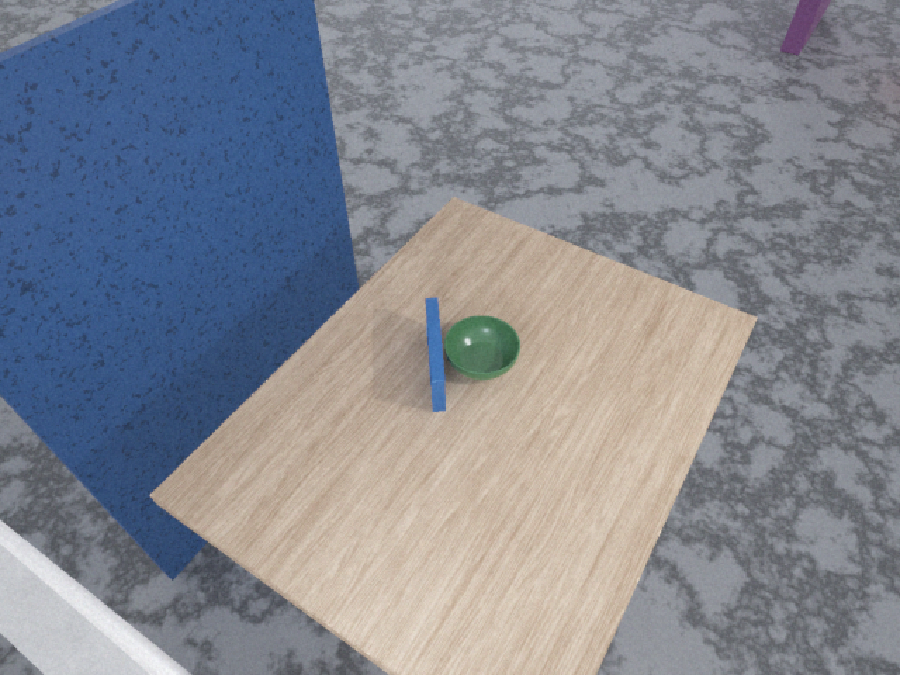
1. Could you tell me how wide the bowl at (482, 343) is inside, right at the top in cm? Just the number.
11.1
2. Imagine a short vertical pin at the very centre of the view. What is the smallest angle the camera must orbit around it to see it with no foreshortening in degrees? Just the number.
50
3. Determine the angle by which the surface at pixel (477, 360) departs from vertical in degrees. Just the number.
90
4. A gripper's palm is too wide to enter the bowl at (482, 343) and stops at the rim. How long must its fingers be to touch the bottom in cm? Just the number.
3.7
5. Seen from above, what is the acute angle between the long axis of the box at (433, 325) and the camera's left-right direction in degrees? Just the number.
86
